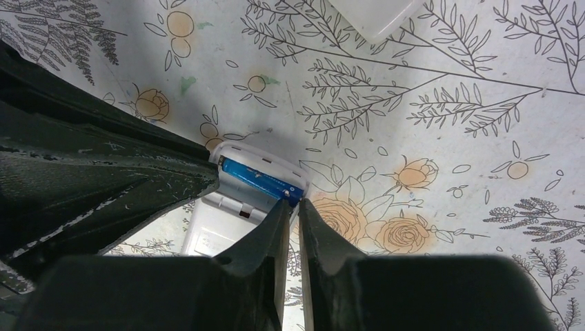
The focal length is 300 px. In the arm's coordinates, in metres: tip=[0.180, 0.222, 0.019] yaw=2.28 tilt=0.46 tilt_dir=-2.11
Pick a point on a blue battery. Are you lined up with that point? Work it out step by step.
Blue battery: at (276, 189)
Where the gripper would land: (294, 204)
Error right in the picture ≈ -0.008 m
Error up in the picture ≈ 0.007 m
Picture right, in the arm's axes = (cos(yaw), sin(yaw)) = (cos(2.28), sin(2.28)) = (-0.651, 0.759)
Picture up, in the arm's axes = (-sin(yaw), cos(yaw)) = (-0.759, -0.651)
Move = error right · picture right + error up · picture up = -0.008 · (-0.651, 0.759) + 0.007 · (-0.759, -0.651) = (0.000, -0.011) m
Target = tip + move = (0.180, 0.222) + (0.000, -0.011) = (0.180, 0.211) m
Distance to move = √(0.000² + (-0.011)²) = 0.011 m
Lined up (within 0.02 m)? 0.011 < 0.02, so yes
